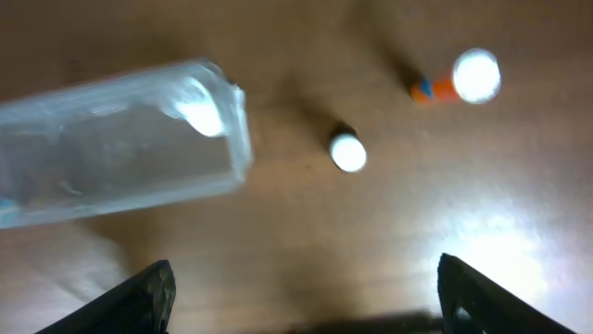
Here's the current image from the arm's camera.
Q: Seen from the wrist camera, is moving the orange bottle at x=460, y=79 toward the white bottle at x=200, y=106 a move to the right or to the left?
A: left
Q: For horizontal alignment with the stationary gripper, must the dark bottle at x=347, y=151 be moved to the left?
A: yep
Q: To land on the dark bottle at x=347, y=151, should the orange bottle at x=460, y=79 move up or down on screen?
A: down
Q: To get to the white bottle at x=200, y=106 in this view, which way must the container at x=93, y=147 slide, left or right?
A: right
